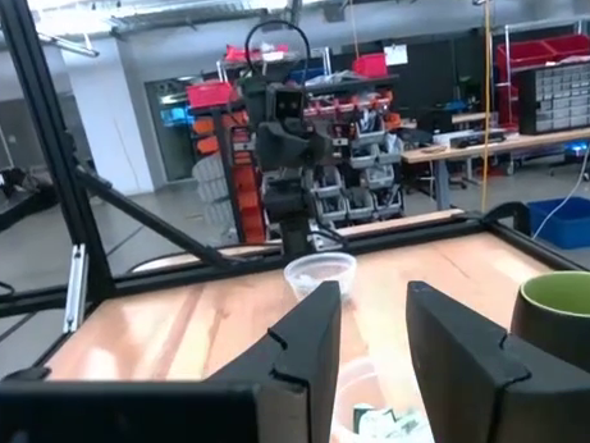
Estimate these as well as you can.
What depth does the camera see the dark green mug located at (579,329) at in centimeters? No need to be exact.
28 centimeters
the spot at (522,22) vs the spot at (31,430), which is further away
The spot at (522,22)
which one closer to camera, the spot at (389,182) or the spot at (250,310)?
The spot at (250,310)
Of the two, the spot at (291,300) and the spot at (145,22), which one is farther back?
The spot at (145,22)
